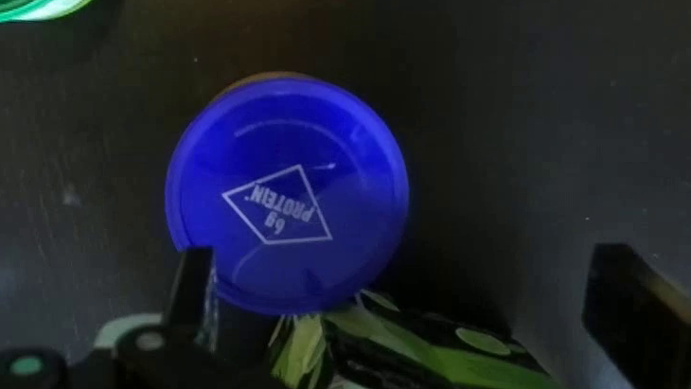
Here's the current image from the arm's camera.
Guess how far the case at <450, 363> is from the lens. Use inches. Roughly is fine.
11 inches
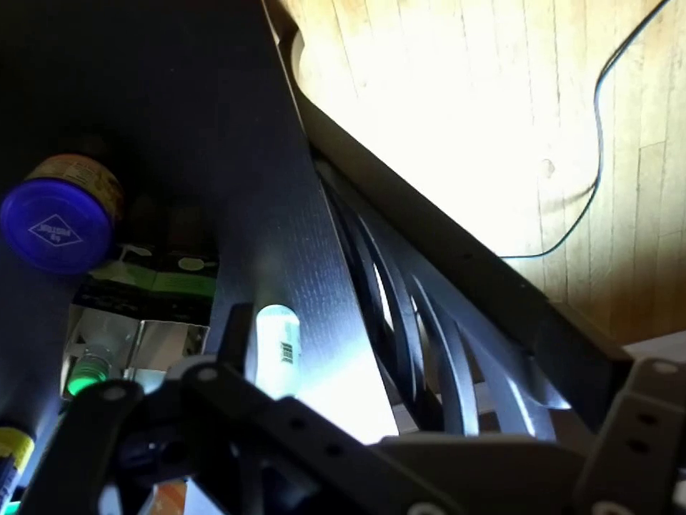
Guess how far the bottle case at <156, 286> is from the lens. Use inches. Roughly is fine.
18 inches
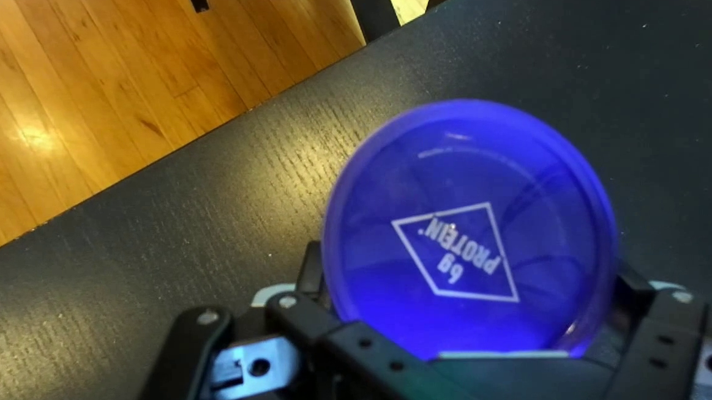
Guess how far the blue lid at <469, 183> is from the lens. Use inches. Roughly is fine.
6 inches
